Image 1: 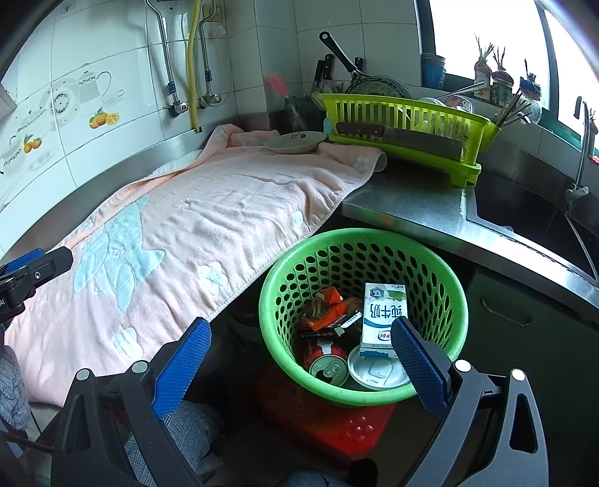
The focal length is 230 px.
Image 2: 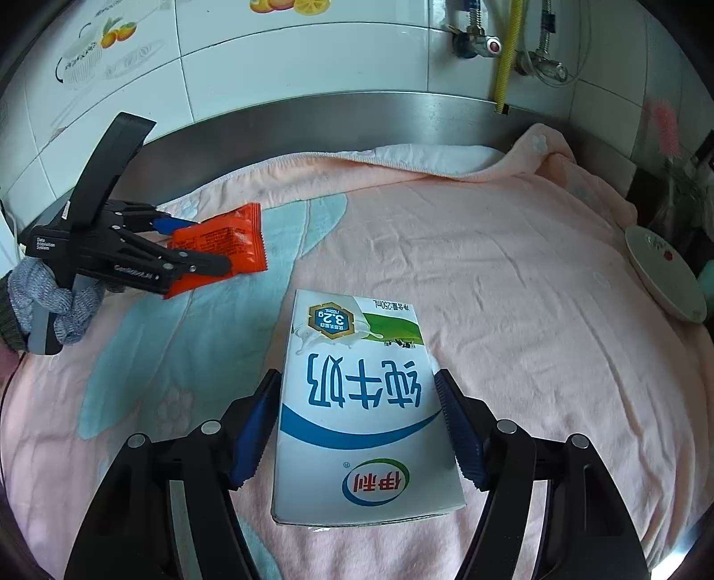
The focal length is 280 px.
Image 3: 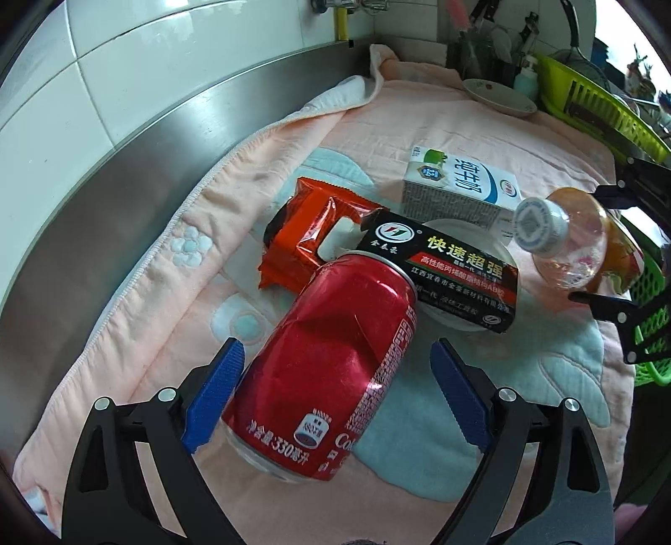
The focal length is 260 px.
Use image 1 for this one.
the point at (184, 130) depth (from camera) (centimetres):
62.2
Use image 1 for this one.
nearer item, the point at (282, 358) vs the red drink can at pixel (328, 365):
point at (282, 358)
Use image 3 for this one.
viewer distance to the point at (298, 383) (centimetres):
9.2
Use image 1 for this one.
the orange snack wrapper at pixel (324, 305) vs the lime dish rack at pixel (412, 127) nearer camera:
orange snack wrapper
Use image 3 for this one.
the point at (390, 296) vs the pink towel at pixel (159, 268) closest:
point at (390, 296)
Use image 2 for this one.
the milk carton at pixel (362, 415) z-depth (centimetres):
9.4
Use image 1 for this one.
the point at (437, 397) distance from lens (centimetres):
5.8
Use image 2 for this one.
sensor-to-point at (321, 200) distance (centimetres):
29.6
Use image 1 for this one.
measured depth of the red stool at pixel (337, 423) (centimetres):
33.6
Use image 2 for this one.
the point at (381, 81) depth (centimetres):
27.6
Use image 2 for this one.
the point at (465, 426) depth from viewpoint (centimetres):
7.8
